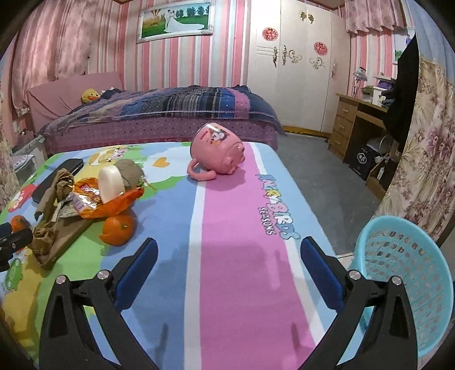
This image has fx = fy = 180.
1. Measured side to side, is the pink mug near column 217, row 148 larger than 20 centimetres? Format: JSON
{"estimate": false}
